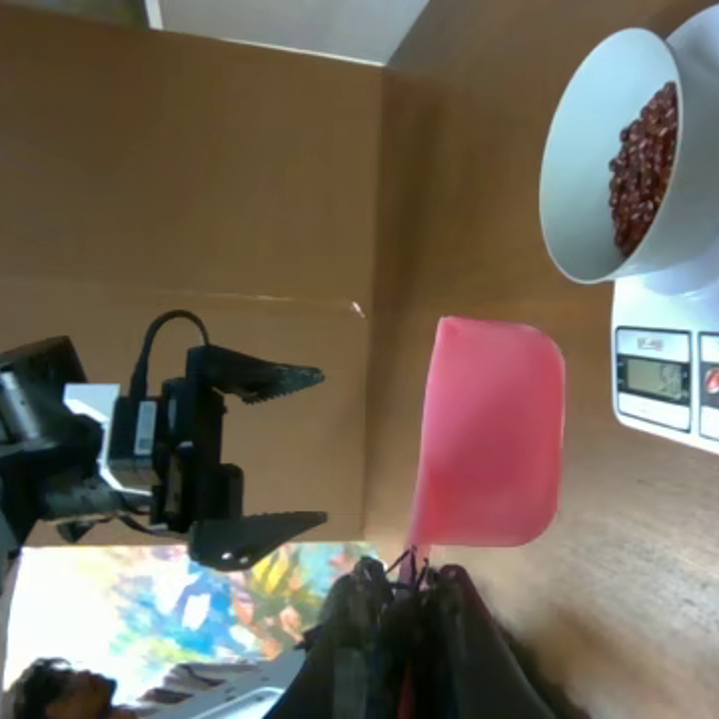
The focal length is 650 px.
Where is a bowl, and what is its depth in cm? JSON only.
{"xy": [632, 62], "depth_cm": 32.1}
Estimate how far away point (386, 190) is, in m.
1.06
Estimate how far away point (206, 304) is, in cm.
103.5
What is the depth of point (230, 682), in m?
0.56
